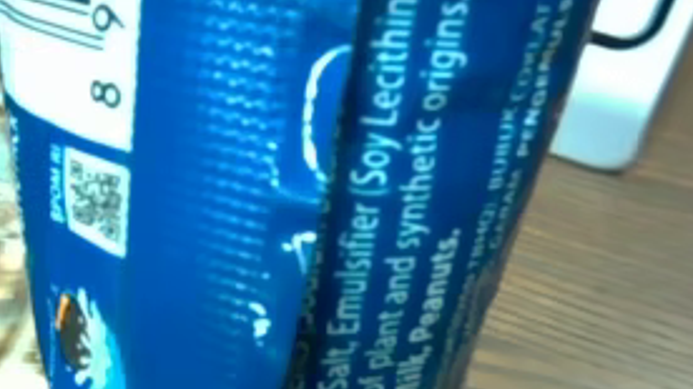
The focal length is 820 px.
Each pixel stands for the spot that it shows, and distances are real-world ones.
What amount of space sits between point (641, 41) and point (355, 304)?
31.8 centimetres

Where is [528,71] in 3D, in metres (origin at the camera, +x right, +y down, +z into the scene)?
(0.012, -0.008, 0.060)

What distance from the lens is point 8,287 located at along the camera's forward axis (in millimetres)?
397

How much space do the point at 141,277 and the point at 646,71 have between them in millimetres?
323

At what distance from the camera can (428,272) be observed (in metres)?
0.06

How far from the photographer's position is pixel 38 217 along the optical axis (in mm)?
64

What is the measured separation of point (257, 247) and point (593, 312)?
0.34 m

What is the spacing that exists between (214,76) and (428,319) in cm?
2.5

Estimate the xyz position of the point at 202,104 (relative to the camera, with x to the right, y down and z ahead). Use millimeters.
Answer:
(-10, -6, 55)

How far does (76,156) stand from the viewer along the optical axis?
0.197 feet

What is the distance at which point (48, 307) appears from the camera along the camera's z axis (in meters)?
0.07

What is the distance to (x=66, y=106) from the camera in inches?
2.35

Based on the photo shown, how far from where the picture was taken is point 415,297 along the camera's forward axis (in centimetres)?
6.2

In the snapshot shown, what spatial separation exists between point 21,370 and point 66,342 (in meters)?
0.36

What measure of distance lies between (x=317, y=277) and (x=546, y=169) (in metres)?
0.36

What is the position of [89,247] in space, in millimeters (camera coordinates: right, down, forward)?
(-20, 4, 61)

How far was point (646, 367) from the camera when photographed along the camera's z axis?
35.9cm

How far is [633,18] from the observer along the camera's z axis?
0.35 m
